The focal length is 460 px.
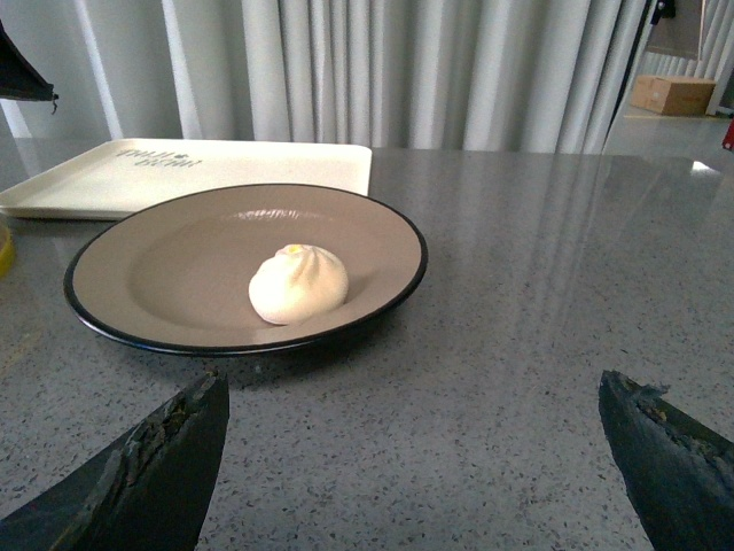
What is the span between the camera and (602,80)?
66.5 cm

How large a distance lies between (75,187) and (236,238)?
0.994 ft

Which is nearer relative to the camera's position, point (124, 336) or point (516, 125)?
point (124, 336)

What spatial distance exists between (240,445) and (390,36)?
1.978 ft

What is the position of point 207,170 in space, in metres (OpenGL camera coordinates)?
(-0.208, 0.144, -0.591)

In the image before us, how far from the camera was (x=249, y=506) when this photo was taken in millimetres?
193

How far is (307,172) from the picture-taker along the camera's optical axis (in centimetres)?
58.8

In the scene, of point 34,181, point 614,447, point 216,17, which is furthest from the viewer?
point 216,17

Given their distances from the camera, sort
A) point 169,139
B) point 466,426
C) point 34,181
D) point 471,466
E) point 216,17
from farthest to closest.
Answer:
1. point 169,139
2. point 216,17
3. point 34,181
4. point 466,426
5. point 471,466

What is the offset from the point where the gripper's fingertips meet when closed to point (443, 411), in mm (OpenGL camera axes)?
(32, -47, -142)

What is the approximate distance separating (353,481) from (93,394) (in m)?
0.153

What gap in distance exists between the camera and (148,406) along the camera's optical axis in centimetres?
24.1

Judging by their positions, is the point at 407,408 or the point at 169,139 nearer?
the point at 407,408

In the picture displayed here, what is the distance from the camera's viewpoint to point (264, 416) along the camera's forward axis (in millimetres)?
237

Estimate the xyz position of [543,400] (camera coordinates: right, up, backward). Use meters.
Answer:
(0.097, -0.066, -0.251)

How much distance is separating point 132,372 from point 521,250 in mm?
323

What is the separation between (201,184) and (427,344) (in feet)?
1.263

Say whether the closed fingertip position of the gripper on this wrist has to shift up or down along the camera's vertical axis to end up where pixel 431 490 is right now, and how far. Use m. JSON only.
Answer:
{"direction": "down", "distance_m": 0.071}

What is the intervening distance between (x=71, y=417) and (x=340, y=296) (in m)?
0.153

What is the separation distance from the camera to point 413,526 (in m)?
0.188

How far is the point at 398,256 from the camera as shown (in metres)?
0.303

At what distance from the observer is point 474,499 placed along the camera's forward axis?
0.199 metres

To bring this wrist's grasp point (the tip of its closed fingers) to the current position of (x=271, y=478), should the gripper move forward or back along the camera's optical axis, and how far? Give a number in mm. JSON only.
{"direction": "forward", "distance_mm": 105}

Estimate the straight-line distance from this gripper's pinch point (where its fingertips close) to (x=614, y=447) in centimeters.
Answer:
4.6

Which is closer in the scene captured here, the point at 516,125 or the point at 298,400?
the point at 298,400

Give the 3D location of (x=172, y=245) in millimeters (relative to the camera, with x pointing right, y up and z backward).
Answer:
(-143, 26, -333)

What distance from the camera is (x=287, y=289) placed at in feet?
0.816
